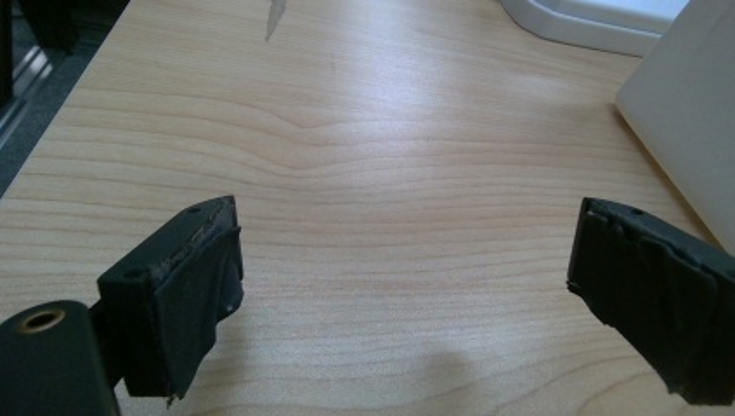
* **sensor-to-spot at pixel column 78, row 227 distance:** 4.2 inches
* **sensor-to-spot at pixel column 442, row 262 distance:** 5.0 inches
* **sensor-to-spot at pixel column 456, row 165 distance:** 6.3 inches
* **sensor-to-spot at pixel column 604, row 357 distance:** 4.7 inches
